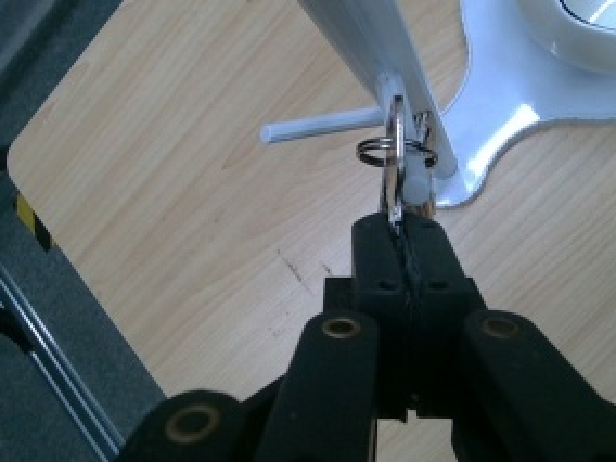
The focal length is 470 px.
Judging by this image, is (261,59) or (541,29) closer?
(541,29)

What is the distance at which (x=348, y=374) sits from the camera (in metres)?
0.065

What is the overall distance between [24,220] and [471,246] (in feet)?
4.148

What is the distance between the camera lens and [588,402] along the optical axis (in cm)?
5.6

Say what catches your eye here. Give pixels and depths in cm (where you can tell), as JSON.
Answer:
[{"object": "thin side peg", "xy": [319, 131], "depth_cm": 18.4}, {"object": "metal key ring", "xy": [391, 170]}]

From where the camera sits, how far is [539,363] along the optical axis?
0.064 m

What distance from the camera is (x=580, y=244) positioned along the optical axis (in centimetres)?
28.0

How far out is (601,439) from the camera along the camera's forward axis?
5.0 centimetres

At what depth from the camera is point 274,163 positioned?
0.360 m

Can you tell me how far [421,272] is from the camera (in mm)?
89

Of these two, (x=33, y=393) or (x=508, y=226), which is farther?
(x=33, y=393)

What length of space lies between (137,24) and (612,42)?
368 millimetres

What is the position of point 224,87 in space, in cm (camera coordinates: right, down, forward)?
(-6.6, -11.5, 38.0)

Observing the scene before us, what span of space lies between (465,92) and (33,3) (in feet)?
4.555

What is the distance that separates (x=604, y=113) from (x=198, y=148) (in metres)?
0.291

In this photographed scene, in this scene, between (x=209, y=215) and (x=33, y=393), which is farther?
(x=33, y=393)

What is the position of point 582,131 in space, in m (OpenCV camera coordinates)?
(0.173, -0.063, 0.282)

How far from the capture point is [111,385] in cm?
114.2
